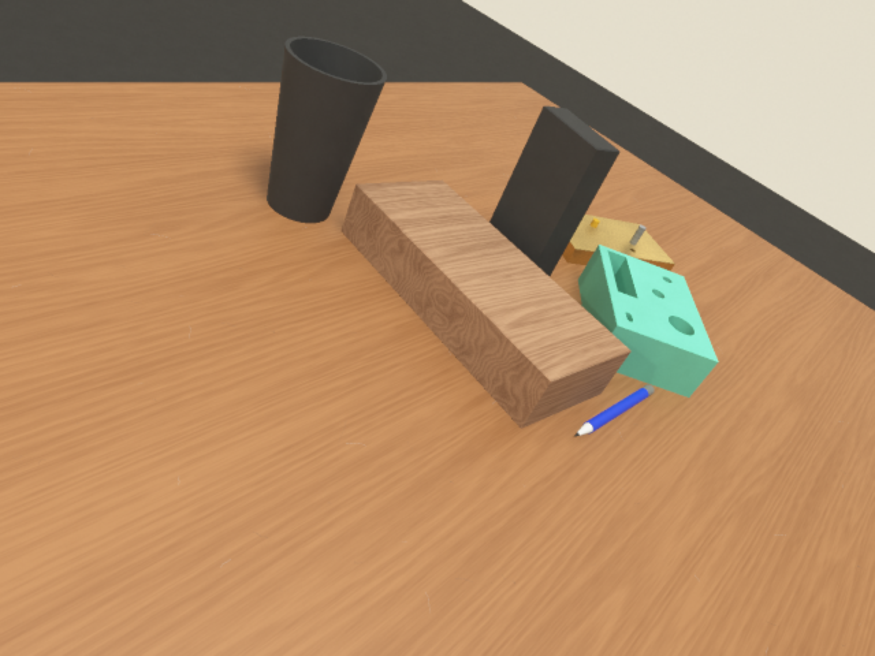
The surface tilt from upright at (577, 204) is 0°.
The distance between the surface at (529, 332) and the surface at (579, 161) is 127 millimetres.
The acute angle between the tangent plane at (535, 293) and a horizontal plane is 0°.
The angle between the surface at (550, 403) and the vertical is 0°.
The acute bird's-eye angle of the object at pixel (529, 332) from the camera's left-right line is 51°.
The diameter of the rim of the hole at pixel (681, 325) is 21 millimetres.
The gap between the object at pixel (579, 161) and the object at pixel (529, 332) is 11 millimetres.
